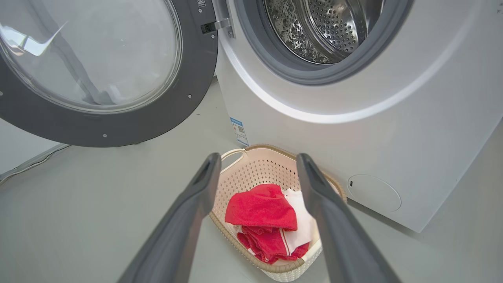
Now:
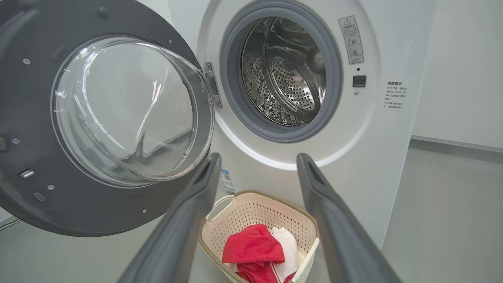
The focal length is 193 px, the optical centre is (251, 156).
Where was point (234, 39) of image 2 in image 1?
out of view
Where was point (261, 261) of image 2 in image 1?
[268, 226]
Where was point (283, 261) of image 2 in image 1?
[295, 229]
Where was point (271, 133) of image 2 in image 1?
[295, 69]
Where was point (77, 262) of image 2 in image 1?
[89, 207]
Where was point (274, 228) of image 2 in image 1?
[289, 191]
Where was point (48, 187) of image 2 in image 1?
out of view
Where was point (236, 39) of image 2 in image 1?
out of view
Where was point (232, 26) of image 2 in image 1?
out of view
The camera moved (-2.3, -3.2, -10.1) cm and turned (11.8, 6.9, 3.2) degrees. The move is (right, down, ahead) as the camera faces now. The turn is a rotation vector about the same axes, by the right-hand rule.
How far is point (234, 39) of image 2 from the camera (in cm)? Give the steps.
Same point in image 1: out of view, so can't triangulate
Estimated depth ≈ 46.1 cm
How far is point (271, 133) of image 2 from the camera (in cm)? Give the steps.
Same point in image 1: (295, 69)
Lens distortion: small
Corrected for the turn = (295, 69) rotated by (-11.8, -6.9, -3.2) degrees = (266, 113)
Parallax in y = 113 − 133 = -20 px
Pixels from centre = 113 − 156 = -43 px
Depth = (focal length × move down − pixels from centre × move ahead) / parallax = (193 × (-3.2) − (-43) × (-10.1)) / (-20) = (-617.6 − 434.3) / (-20) = -1051.9 / (-20) = 52.6 cm
